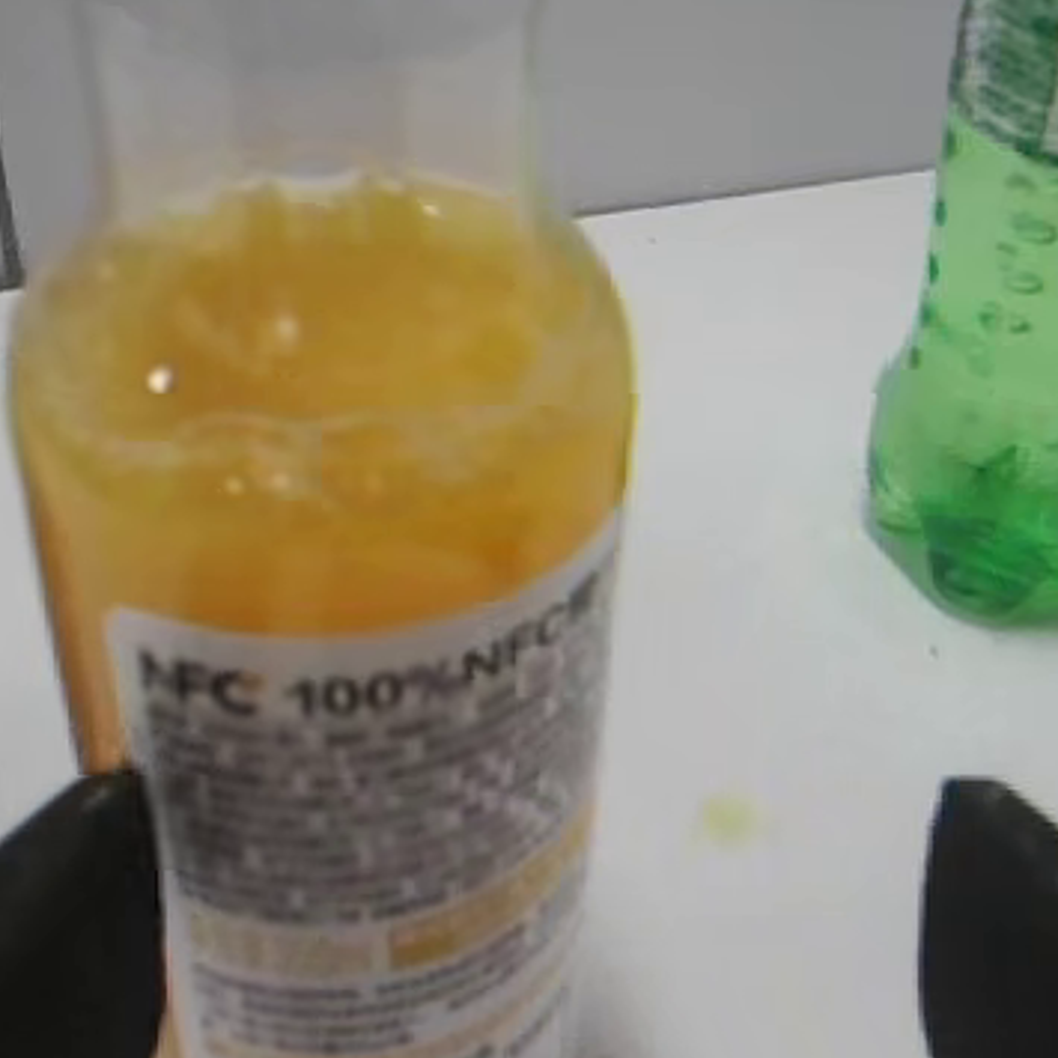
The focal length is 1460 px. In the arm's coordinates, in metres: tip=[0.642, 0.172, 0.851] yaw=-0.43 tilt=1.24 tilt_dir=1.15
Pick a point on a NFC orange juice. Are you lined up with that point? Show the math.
NFC orange juice: pixel (332, 716)
Spot straight below the gripper: (538, 1056)
Gap right in the image: about -0.015 m
Gap up in the image: about 0.001 m
Image right, in the arm's axes = (cos(yaw), sin(yaw)) = (cos(-0.43), sin(-0.43)) = (0.909, -0.417)
Image up, in the arm's axes = (-sin(yaw), cos(yaw)) = (0.417, 0.909)
Move = gap right * image right + gap up * image up = -0.015 * (0.909, -0.417) + 0.001 * (0.417, 0.909) = (-0.013, 0.007) m
Target = tip + move = (0.642, 0.172) + (-0.013, 0.007) = (0.629, 0.179) m
Length of the move = sqrt((-0.013)^2 + 0.007^2) = 0.015 m
Lined up (within 0.02 m)? 0.015 < 0.02, so yes
